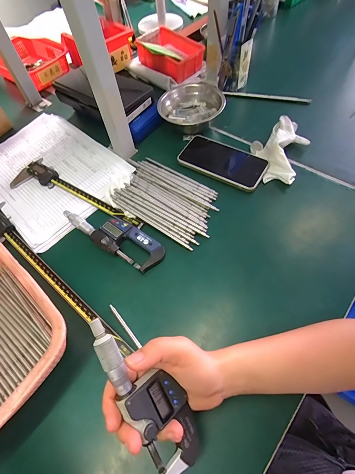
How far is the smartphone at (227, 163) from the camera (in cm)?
48.3
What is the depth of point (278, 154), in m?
0.47
